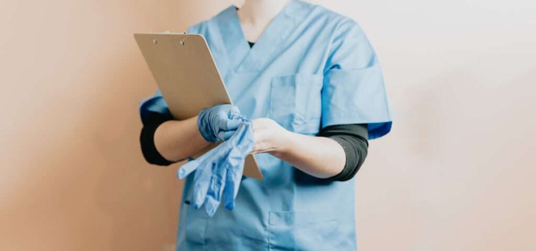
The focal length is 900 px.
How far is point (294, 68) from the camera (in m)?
1.71
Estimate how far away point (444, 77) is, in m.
1.93
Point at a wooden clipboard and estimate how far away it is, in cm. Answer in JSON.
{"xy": [187, 78], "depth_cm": 161.9}
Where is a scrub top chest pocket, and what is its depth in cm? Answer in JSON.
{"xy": [296, 101], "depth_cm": 167.6}
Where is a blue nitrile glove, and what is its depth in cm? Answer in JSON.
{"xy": [220, 170], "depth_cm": 141.3}
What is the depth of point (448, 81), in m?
1.93
